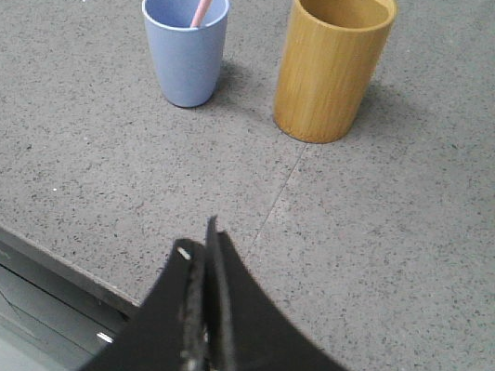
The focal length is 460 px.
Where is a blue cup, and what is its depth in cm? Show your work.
Pixel: (186, 54)
Edges: (149, 43), (223, 43)
Apparent span = 223 - 149 = 74 px
Real span: about 6.8 cm
Distance = focal length * real span / apparent span = 460 * 6.8 / 74 = 42.3 cm
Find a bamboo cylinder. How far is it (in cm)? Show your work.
Pixel: (339, 52)
Edges: (285, 41), (371, 75)
Apparent span = sqrt((371 - 285)^2 + (75 - 41)^2) = 92 px
Real span: about 7.7 cm
Distance = focal length * real span / apparent span = 460 * 7.7 / 92 = 38.5 cm
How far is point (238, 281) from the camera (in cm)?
8.9
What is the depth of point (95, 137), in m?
0.45
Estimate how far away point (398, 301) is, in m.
0.34
